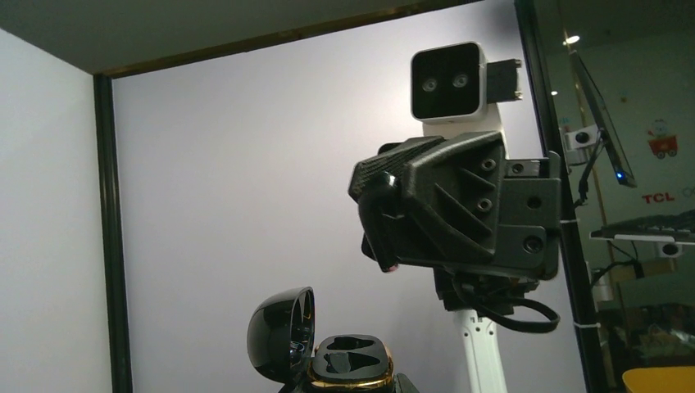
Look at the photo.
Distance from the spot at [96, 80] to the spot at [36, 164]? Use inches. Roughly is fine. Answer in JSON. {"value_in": 11}
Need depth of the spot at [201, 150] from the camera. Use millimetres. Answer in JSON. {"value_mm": 857}
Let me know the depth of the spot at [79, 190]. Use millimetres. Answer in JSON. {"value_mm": 786}
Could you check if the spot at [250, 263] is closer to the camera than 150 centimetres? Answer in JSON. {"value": true}
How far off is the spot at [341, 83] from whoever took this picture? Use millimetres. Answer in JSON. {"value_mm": 827}
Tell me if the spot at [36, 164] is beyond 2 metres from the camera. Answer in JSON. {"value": false}
